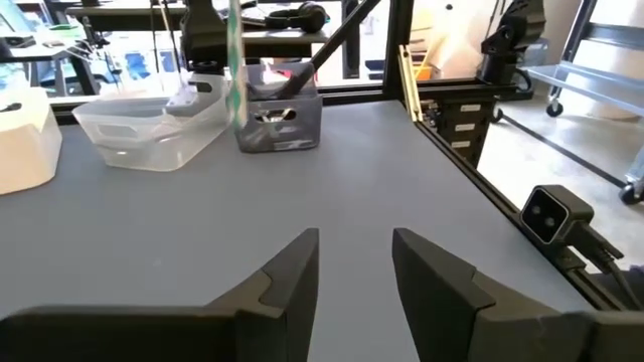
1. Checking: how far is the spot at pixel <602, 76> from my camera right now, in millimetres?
~2509 millimetres
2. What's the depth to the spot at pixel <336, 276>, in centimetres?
~29.3 centimetres
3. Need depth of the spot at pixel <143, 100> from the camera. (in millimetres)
~520 millimetres
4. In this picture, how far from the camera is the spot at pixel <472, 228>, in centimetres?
~34.5 centimetres
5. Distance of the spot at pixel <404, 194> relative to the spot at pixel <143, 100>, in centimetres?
~43.4 centimetres
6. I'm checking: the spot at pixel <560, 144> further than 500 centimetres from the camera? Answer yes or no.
no
